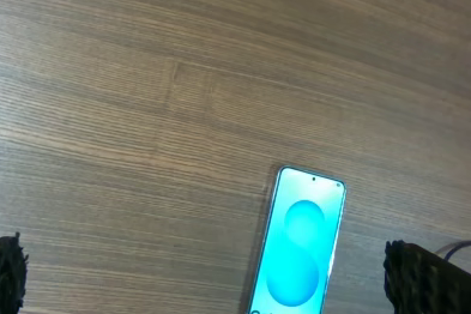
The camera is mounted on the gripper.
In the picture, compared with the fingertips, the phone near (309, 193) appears higher.
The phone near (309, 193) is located 0.281 metres from the end effector's fingertips.
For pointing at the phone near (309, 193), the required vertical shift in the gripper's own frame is down.
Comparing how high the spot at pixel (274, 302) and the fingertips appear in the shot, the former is lower.
